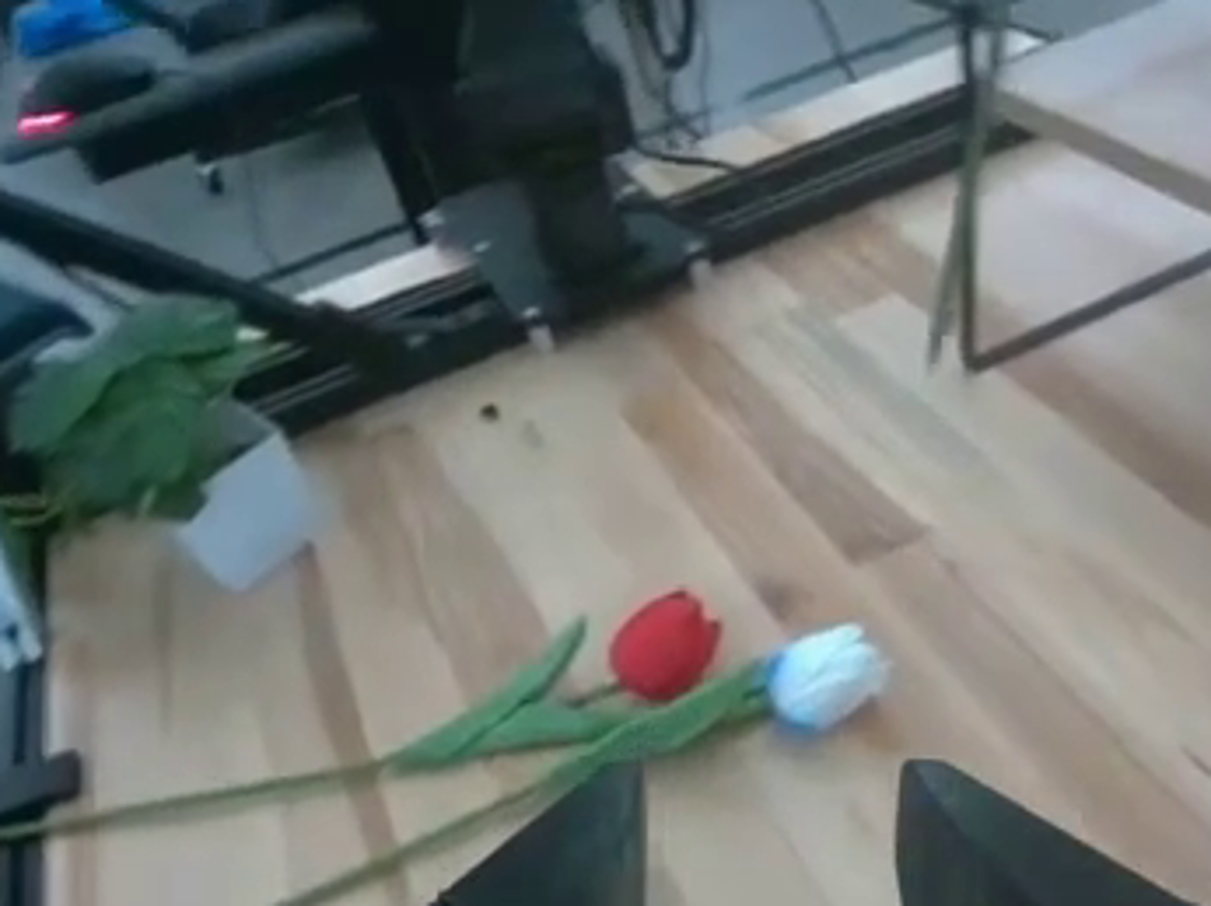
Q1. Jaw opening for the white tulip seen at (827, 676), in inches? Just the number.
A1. 1.8

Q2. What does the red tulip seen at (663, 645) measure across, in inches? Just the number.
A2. 1.8

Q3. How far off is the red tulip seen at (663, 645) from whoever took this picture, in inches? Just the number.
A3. 17.9

